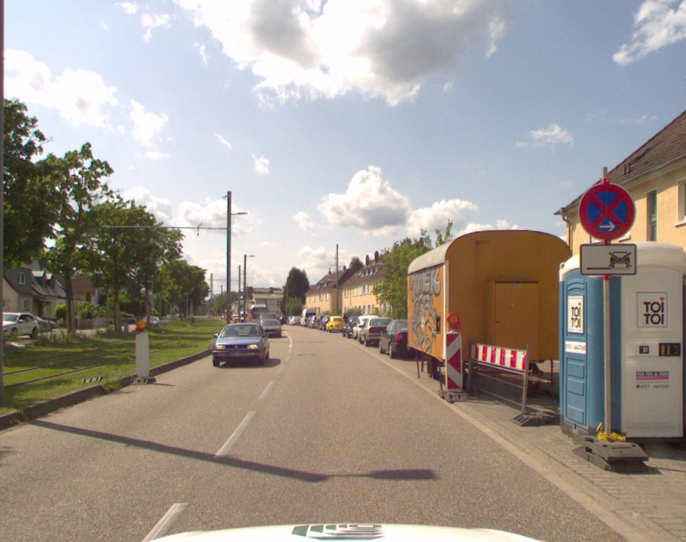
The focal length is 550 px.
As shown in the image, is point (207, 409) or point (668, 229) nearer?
point (207, 409)

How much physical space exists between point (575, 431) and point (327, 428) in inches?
123

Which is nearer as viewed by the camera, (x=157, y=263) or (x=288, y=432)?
(x=288, y=432)

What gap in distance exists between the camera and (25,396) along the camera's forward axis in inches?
391

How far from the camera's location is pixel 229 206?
124 feet

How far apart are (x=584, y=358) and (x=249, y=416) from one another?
4851 mm

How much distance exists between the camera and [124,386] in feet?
40.1

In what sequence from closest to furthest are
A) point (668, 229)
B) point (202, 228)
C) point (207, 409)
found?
point (207, 409) → point (668, 229) → point (202, 228)

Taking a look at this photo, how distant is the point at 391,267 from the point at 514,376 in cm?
4864

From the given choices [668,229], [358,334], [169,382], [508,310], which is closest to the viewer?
[508,310]

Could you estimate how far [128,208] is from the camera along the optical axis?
136 feet

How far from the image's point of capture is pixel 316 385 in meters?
11.9

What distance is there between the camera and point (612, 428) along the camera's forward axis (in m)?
5.98

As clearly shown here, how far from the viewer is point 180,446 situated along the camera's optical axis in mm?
6334

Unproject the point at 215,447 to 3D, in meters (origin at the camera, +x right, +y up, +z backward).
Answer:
(-1.56, -2.10, -6.46)

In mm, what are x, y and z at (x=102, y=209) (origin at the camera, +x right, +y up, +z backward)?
(-16217, 4001, -36865)

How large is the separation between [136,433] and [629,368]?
6.14 m

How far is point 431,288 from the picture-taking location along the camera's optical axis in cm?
1143

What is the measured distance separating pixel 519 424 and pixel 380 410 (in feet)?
7.38

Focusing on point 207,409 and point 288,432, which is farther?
point 207,409

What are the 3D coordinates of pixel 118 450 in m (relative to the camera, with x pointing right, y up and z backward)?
(-2.62, -2.05, -6.15)

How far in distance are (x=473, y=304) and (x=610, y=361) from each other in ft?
14.1

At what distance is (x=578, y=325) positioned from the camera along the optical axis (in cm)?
645
